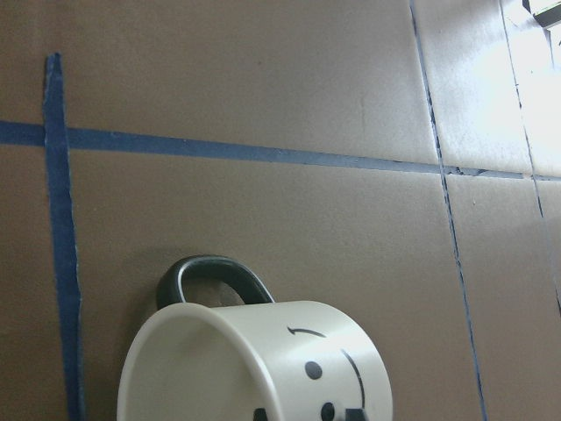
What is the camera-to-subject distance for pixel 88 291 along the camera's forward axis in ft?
0.595

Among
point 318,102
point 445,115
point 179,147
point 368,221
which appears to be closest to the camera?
point 179,147

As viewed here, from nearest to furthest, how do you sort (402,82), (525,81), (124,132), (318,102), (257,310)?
1. (257,310)
2. (124,132)
3. (318,102)
4. (402,82)
5. (525,81)

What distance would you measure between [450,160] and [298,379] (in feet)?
1.334

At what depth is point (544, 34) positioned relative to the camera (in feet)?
3.379

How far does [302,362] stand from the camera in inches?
5.96

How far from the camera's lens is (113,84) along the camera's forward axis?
8.08 inches

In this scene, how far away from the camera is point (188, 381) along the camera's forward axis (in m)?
0.190

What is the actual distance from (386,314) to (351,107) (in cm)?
17.8

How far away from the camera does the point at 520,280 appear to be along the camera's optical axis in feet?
1.927

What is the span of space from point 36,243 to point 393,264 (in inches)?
10.94

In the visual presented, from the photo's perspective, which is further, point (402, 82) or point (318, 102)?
point (402, 82)

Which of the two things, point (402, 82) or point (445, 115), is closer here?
point (402, 82)

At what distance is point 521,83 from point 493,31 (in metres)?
0.136

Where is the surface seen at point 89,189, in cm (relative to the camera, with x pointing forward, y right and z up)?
(18.9, -8.9, 1.1)

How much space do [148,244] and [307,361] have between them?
0.329ft

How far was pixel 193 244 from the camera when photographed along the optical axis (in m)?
0.222

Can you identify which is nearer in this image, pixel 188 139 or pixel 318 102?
pixel 188 139

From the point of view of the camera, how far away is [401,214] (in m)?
0.382

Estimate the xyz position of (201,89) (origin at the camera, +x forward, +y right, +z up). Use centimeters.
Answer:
(24.3, -4.7, 7.3)

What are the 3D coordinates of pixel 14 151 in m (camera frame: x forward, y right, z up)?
(0.170, -0.111, 0.026)

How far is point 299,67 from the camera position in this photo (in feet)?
1.022

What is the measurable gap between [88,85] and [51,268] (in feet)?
0.290
